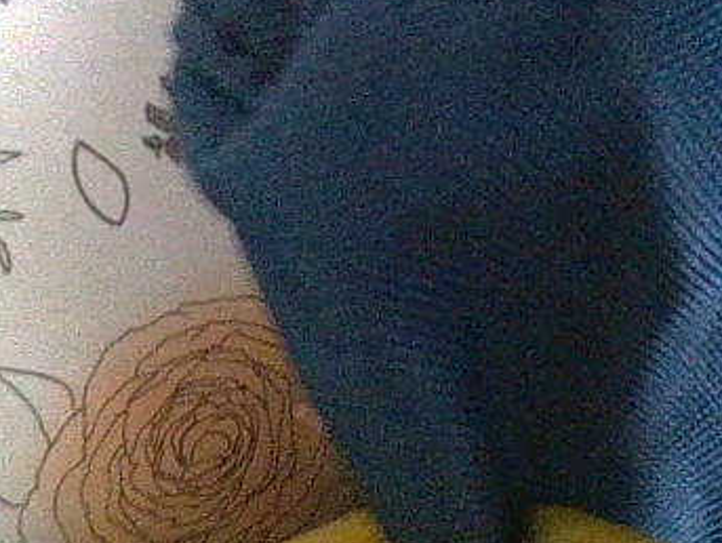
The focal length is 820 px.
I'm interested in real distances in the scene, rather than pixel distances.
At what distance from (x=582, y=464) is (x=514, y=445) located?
0.013 meters

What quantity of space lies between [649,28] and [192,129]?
0.049 m

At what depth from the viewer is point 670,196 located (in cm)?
8.9

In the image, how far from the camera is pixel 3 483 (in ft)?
0.294

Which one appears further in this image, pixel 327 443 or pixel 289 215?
pixel 327 443

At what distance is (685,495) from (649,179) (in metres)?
0.048

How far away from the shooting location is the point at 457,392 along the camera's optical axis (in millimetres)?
85

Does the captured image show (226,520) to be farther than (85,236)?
Yes

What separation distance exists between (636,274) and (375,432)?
3.6 cm

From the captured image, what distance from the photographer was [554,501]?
0.334 feet

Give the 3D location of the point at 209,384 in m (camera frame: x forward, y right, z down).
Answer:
(0.101, -0.018, 0.013)

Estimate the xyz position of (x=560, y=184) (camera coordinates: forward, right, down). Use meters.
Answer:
(0.087, 0.022, -0.010)

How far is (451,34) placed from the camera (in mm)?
78

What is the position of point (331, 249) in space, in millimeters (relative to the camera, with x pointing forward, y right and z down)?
(84, -3, -2)

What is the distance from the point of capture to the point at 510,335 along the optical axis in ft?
0.301

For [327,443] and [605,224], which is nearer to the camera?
[605,224]

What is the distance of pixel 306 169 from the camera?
3.25 inches

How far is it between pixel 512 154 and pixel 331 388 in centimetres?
3.1

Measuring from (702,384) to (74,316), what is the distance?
76 mm

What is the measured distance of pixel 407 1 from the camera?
76 millimetres

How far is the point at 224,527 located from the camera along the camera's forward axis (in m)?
0.107
